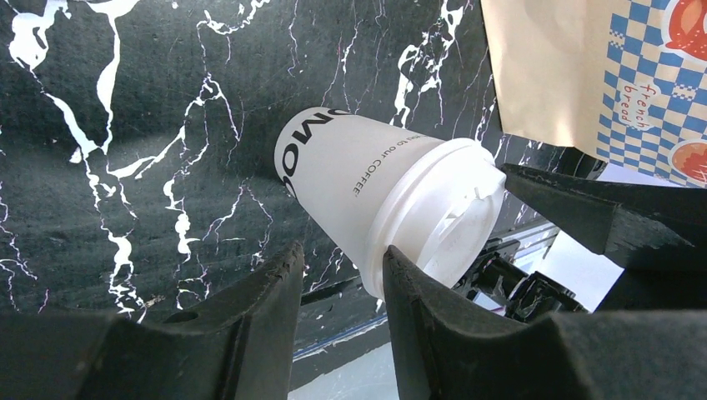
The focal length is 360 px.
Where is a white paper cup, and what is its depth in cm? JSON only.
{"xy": [393, 187], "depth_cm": 15.1}
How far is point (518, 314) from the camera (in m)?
0.489
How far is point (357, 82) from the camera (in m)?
0.248
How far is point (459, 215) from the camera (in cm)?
15.3
